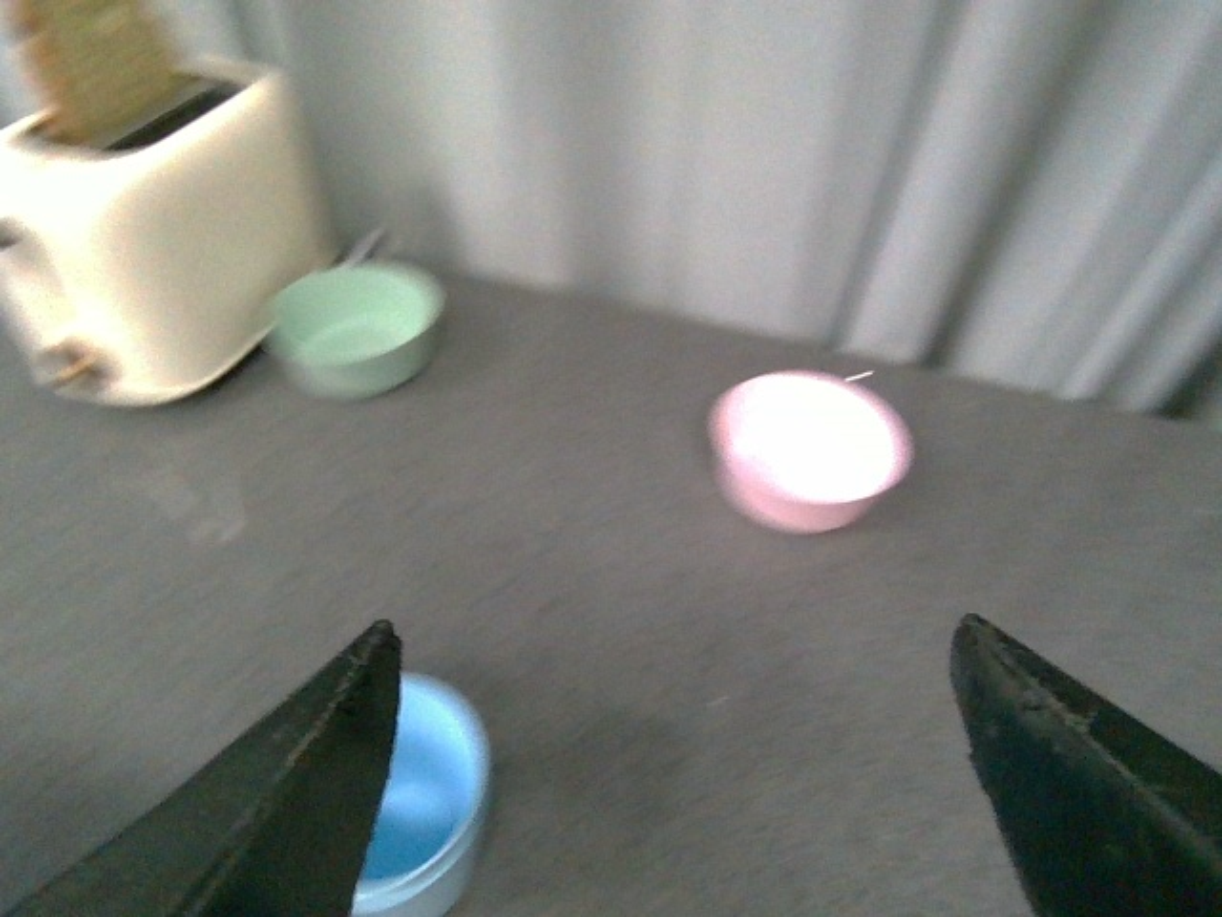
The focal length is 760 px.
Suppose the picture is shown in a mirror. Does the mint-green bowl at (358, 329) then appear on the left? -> no
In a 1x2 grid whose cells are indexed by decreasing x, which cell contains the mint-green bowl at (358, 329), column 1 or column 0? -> column 1
